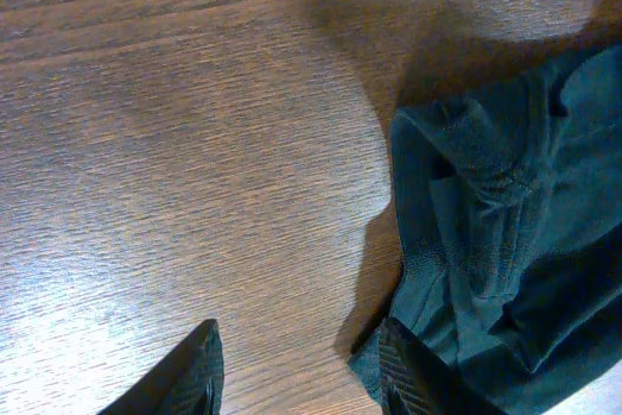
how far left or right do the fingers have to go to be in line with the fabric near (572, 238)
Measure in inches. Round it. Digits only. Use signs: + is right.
+4
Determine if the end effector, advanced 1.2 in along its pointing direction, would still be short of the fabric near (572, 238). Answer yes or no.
yes
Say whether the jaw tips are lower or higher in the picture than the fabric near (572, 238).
lower
